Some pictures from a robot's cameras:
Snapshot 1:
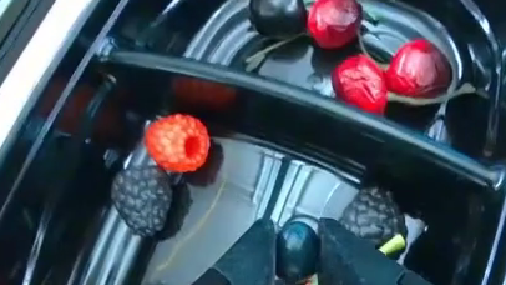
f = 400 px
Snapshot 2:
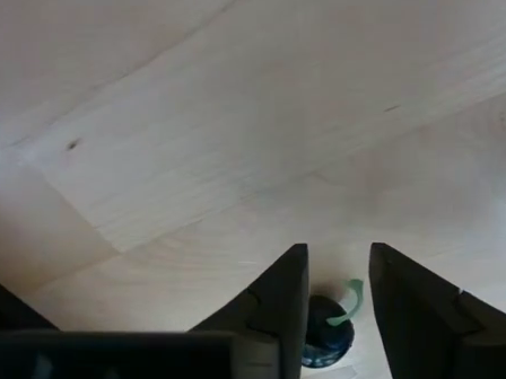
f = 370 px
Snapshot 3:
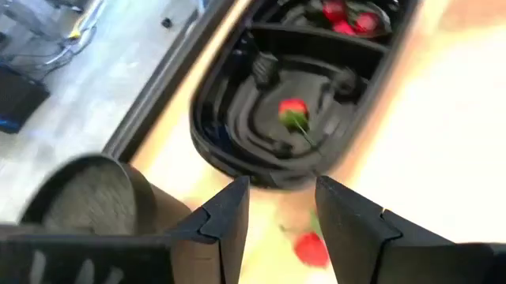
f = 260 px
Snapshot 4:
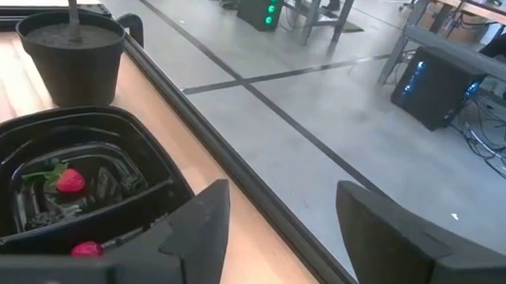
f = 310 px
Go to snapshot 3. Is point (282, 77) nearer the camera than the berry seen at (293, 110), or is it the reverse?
the berry seen at (293, 110)
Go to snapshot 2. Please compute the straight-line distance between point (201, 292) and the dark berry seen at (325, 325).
~5 cm
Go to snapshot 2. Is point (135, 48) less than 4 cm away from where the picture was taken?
no
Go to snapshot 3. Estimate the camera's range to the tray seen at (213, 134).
~25 cm
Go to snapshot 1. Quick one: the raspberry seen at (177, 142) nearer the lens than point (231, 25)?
yes
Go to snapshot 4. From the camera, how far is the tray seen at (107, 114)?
~35 cm
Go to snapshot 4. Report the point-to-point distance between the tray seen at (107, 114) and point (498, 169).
~270 cm
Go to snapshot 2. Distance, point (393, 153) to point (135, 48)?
~7 cm
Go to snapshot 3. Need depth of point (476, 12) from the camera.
~23 cm
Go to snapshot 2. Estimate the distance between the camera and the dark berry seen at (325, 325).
~12 cm
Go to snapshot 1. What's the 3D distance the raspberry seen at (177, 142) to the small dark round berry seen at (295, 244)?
~7 cm
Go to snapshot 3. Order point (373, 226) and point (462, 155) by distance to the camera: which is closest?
point (373, 226)
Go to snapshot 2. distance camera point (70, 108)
~11 cm
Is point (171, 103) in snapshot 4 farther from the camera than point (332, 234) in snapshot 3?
yes
